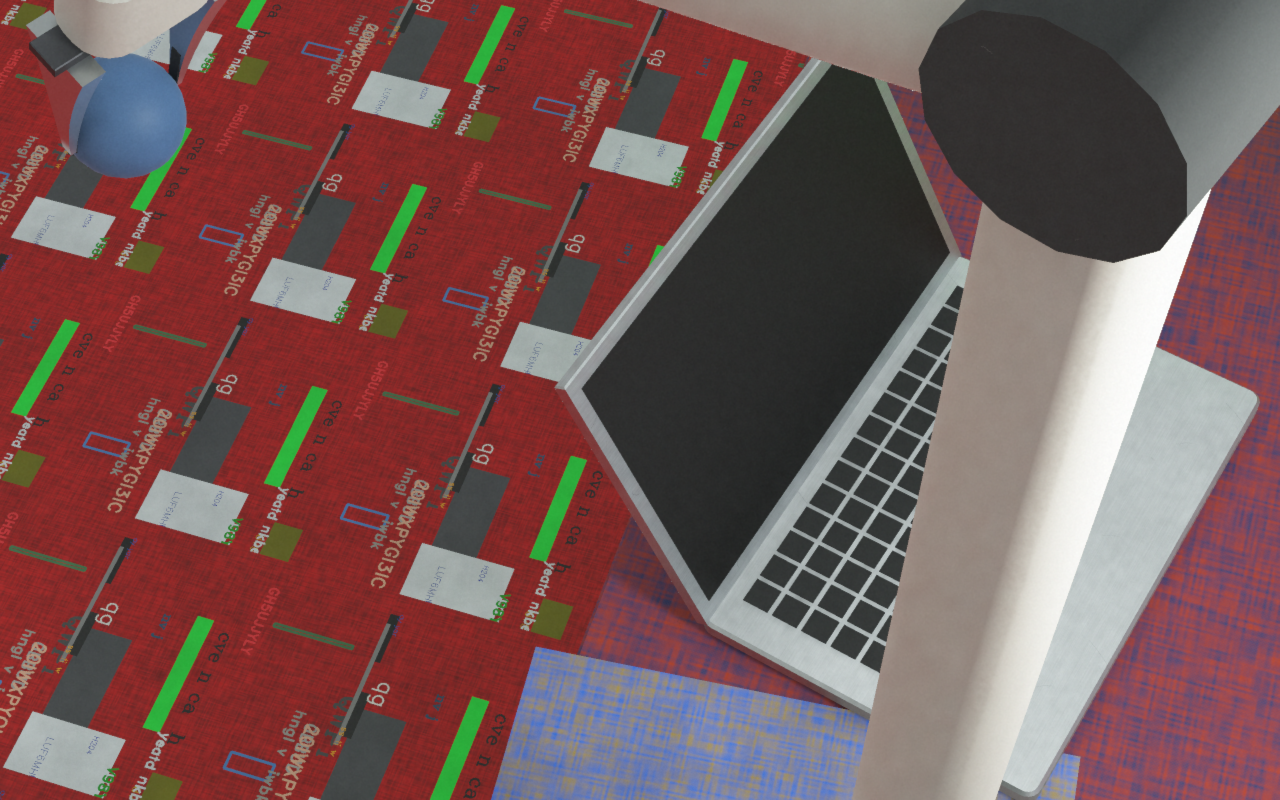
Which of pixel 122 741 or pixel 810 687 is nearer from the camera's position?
pixel 810 687

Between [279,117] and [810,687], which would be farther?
[279,117]

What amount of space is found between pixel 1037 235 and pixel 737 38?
2.076m

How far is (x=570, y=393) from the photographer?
1.161 m

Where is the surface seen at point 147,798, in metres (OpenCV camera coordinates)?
(-0.460, 0.372, 2.088)

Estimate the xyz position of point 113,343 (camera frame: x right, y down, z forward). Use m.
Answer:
(-0.561, -0.060, 2.384)

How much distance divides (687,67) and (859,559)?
54.72 inches

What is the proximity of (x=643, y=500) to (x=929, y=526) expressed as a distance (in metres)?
0.474

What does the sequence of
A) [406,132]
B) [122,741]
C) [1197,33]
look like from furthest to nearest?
[406,132], [122,741], [1197,33]

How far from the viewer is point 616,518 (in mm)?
2252

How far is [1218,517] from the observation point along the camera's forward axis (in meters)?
1.321

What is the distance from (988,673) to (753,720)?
1.499 ft

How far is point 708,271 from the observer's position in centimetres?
123.1

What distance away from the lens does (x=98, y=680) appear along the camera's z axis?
84.98 inches

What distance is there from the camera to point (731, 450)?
1266mm

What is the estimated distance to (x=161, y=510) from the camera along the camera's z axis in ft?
7.433

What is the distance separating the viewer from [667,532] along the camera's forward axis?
4.046ft
